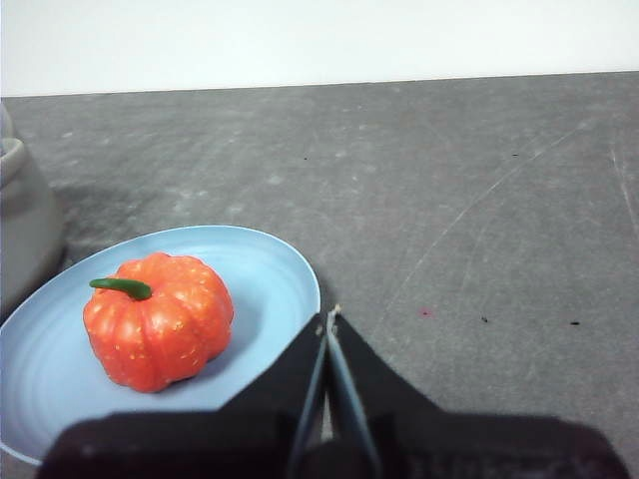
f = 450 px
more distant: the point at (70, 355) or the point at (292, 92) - The point at (292, 92).
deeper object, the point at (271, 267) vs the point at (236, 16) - The point at (236, 16).
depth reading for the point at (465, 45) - 682 millimeters.
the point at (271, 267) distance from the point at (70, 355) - 141 millimeters.
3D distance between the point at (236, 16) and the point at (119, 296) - 604 millimeters.
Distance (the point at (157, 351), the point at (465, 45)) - 641 millimeters.
